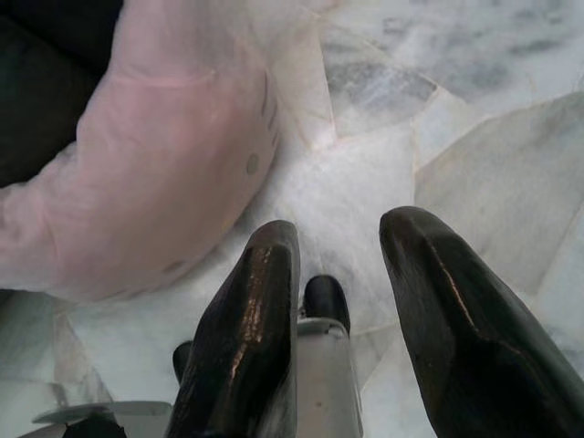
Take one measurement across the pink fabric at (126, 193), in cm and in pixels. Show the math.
Real size ≈ 38.5 cm
Edges: (59, 295), (231, 35)
Size in pixels = √((231 - 59)² + (295 - 35)²) = 312 px
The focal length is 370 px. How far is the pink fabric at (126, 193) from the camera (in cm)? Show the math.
Distance = focal length × real size / size in pixels = 370 × 38.5 / 312 = 45.7 cm
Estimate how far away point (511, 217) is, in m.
0.628
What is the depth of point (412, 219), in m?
0.085
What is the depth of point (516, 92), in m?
0.638
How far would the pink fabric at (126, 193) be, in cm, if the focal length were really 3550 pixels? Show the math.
Distance = focal length × real size / size in pixels = 3550 × 38.5 / 312 = 438.1 cm
